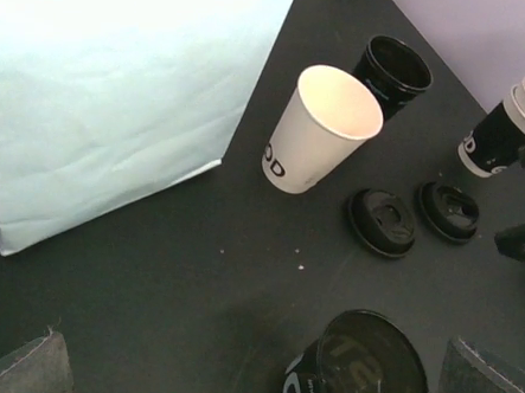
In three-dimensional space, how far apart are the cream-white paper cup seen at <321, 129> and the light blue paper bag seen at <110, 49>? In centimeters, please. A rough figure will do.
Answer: 21 cm or so.
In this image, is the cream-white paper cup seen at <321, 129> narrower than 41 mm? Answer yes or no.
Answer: No
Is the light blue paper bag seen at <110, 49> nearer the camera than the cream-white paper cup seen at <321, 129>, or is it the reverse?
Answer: The light blue paper bag is closest.
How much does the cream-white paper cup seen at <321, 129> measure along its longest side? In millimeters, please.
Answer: Somewhere around 128 mm.
